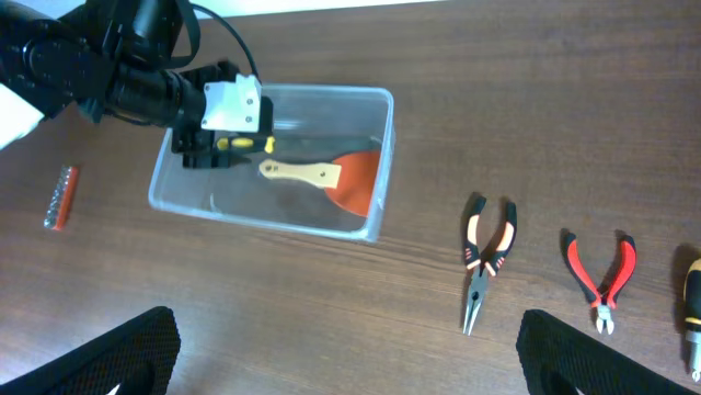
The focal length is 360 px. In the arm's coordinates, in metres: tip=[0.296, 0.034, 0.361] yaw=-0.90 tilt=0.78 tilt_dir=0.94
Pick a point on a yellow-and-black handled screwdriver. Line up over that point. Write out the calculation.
Yellow-and-black handled screwdriver: at (692, 285)
Where the gripper would land: (424, 315)
Gap right in the picture ≈ 0.273 m
Gap up in the picture ≈ 0.031 m
Picture right, in the arm's axes = (cos(yaw), sin(yaw)) = (cos(-0.90), sin(-0.90)) = (0.622, -0.783)
Picture up, in the arm's axes = (-sin(yaw), cos(yaw)) = (0.783, 0.622)
Move = gap right × picture right + gap up × picture up = 0.273 × (0.622, -0.783) + 0.031 × (0.783, 0.622) = (0.194, -0.194) m
Goal = tip + move = (0.296, 0.034) + (0.194, -0.194) = (0.490, -0.160) m
Length of the move = √(0.194² + (-0.194)²) = 0.274 m
Already lined up (within 0.02 m)? 0.274 ≥ 0.02, so no
